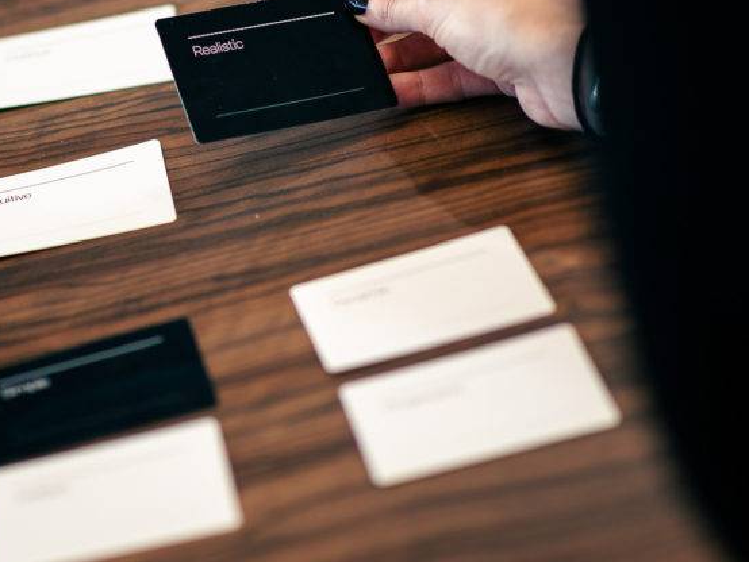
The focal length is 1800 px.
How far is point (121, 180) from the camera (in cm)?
69.6
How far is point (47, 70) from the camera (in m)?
0.750
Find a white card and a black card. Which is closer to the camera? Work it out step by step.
White card: pixel (477, 407), depth ≈ 60.4 cm
Black card: pixel (272, 64), depth ≈ 69.4 cm
Comparison: 60.4 < 69.4
Answer: white card
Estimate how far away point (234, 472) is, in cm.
60.0
